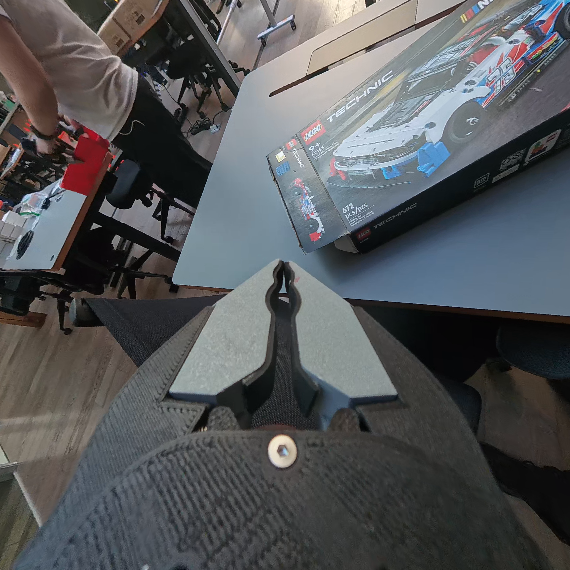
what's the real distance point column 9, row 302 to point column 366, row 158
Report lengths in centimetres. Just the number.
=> 319.9
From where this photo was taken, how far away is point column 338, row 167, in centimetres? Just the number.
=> 37.8
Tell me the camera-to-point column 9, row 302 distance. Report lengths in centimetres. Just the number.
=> 216.4
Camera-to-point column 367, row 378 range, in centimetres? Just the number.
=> 6.9
